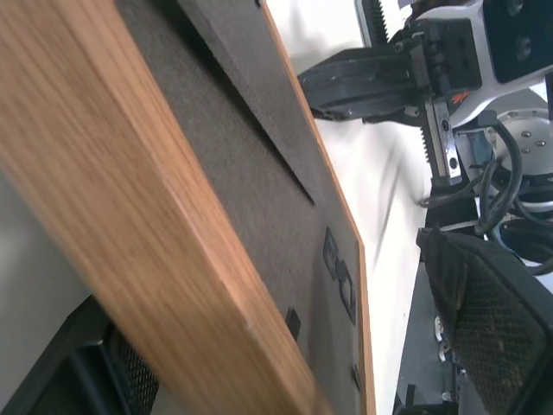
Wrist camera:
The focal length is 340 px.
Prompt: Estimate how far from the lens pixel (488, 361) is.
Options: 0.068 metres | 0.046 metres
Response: 0.068 metres

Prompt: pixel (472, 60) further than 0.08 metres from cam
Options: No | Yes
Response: Yes

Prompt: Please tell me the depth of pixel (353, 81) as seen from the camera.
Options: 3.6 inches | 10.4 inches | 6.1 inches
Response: 6.1 inches

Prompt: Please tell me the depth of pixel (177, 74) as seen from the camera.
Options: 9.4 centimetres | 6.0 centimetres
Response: 6.0 centimetres

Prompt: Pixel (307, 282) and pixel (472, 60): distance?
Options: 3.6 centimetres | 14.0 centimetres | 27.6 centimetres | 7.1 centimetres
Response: 14.0 centimetres

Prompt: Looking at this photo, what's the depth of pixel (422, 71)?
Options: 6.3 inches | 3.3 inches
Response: 6.3 inches

